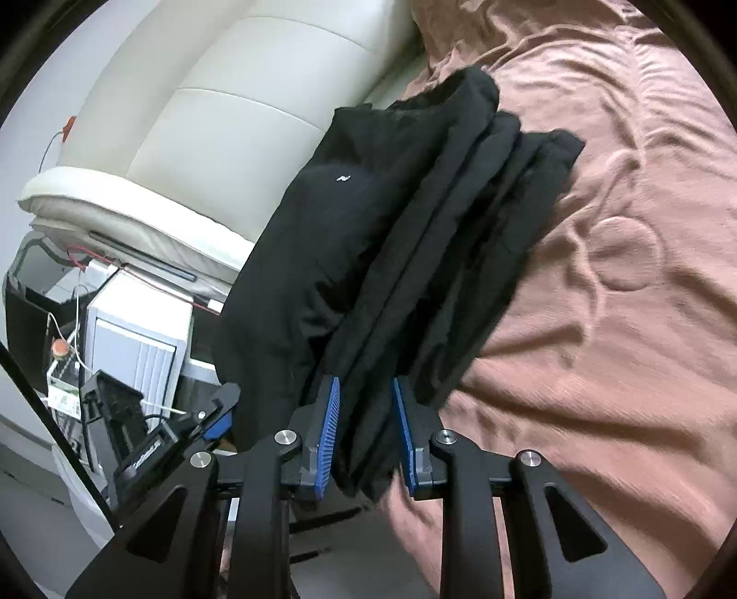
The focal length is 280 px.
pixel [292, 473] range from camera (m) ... 0.063
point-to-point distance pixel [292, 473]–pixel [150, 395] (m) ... 0.516
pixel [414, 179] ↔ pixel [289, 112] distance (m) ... 0.392
